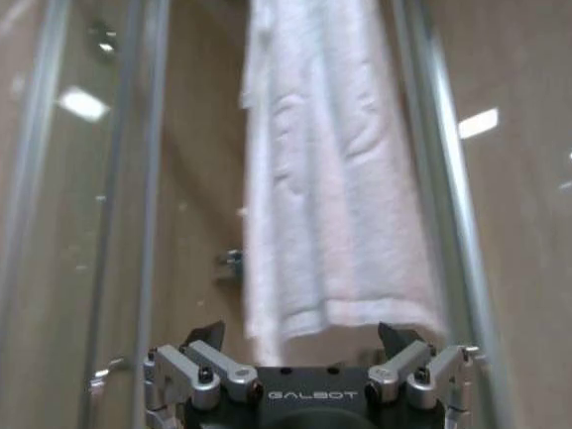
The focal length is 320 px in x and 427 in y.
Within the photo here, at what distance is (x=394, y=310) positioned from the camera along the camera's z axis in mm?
317

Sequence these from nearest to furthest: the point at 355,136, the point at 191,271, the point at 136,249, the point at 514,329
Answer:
the point at 355,136
the point at 136,249
the point at 514,329
the point at 191,271

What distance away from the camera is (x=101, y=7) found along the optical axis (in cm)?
81.2

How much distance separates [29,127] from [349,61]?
705 mm

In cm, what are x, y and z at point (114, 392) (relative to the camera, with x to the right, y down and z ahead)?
(-26.5, 20.8, 49.7)

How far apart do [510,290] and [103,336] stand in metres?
0.877

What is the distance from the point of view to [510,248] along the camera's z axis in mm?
778

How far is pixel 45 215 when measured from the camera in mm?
661

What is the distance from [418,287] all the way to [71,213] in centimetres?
65.7

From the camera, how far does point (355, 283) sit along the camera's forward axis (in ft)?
1.105

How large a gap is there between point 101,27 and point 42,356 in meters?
0.584

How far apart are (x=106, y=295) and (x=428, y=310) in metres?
0.484

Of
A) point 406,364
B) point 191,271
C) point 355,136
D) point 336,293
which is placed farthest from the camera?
point 191,271

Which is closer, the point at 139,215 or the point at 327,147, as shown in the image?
the point at 327,147

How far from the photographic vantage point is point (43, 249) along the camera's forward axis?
634 millimetres

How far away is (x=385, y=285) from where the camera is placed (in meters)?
0.325

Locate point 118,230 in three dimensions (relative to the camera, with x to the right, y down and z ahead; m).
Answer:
(-0.295, 0.021, 0.573)

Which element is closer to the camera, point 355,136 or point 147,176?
point 355,136

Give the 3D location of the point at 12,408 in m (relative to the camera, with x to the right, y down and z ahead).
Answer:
(-0.477, 0.255, 0.560)

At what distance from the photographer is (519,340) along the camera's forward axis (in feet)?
2.495

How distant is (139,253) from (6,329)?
279mm

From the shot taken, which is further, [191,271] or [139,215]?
[191,271]

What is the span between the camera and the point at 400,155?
1.238ft
